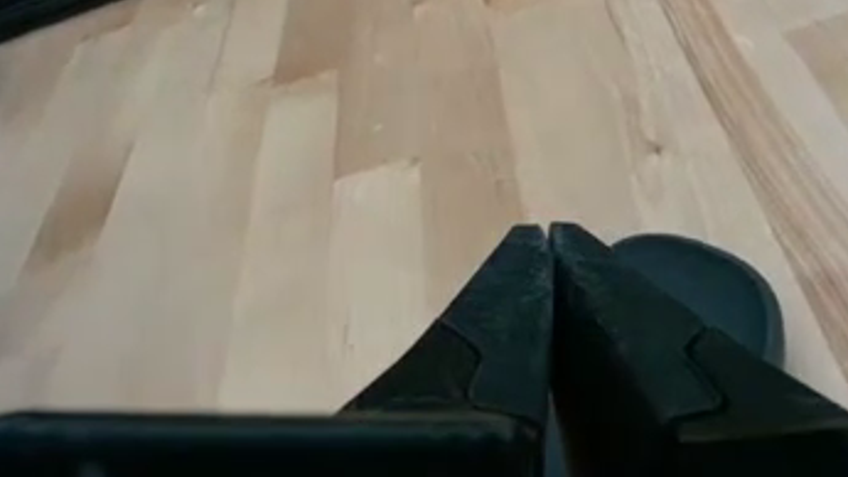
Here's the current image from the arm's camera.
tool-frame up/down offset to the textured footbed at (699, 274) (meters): down 0.080
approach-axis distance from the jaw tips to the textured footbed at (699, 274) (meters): 0.134
